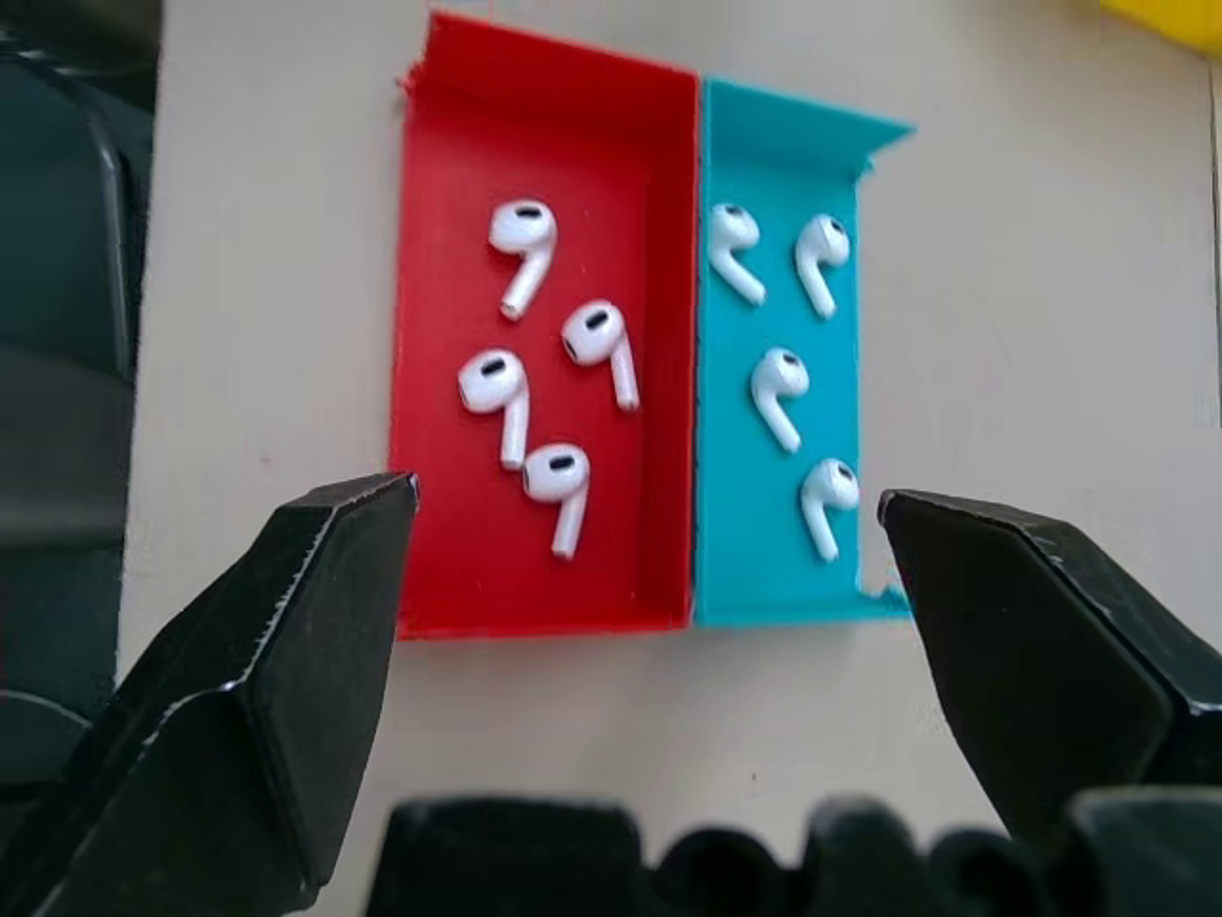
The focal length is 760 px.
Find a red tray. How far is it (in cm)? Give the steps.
Pixel: (587, 132)
Edges: (398, 325), (694, 330)
Span in the image = sqrt((694 - 398)^2 + (330 - 325)^2) = 296 px
Actual span: about 7.8 cm
Distance = focal length * actual span / span in the image = 760 * 7.8 / 296 = 20.0 cm
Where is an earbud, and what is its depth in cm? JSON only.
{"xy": [596, 333], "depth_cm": 20.5}
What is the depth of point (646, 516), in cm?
21.3
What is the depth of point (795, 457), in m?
0.236
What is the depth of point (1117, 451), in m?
0.282
